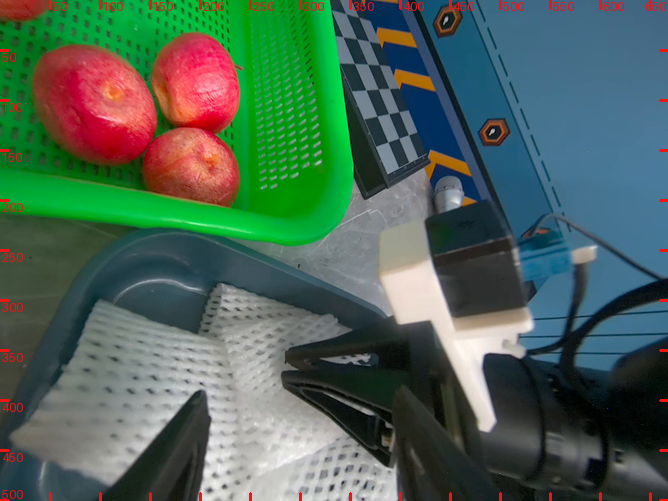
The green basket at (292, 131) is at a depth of two hundred thirty-four millimetres.
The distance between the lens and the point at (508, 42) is four hundred seventy-two millimetres.
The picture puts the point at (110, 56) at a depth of one hundred forty-two millimetres.
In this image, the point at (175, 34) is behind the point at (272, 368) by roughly forty-five millimetres.
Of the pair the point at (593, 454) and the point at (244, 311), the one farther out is the point at (244, 311).
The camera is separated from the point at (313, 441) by one hundred eighty-one millimetres.
